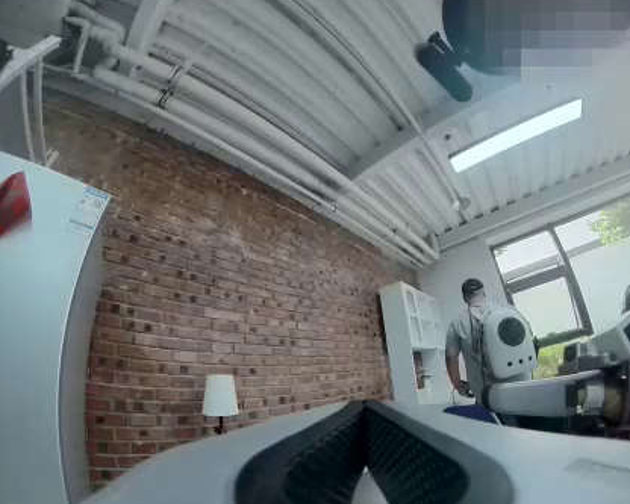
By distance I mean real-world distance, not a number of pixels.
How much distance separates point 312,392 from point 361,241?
5.631ft

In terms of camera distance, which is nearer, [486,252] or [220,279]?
[220,279]

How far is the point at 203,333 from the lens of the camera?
111.0 cm

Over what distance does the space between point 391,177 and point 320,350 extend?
186.8cm

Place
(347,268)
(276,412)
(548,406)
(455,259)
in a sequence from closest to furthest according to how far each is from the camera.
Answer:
(548,406), (276,412), (347,268), (455,259)

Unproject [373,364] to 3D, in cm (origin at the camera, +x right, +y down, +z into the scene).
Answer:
(51.0, 100.5, 184.4)

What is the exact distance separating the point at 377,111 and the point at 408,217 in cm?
149.2

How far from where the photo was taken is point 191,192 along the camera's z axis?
4.655 feet

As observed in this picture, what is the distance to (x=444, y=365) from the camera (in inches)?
83.74

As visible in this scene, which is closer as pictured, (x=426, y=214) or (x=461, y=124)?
(x=461, y=124)

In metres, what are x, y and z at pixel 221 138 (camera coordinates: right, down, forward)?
(-0.629, -0.767, 1.485)

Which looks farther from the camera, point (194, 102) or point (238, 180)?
point (238, 180)

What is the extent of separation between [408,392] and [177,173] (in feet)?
7.953

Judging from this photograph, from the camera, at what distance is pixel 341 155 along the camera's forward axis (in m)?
2.137

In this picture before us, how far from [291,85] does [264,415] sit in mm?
2180

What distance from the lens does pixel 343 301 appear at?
1.932m

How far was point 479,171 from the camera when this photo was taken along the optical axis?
2162mm

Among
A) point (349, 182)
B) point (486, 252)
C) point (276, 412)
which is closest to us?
point (276, 412)

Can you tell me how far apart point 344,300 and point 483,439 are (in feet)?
6.409

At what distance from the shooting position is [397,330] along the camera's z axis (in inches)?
76.84

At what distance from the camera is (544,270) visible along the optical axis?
214.3 centimetres

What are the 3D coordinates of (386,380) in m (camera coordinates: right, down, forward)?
(0.662, 1.213, 1.865)

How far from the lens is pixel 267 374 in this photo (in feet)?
3.996
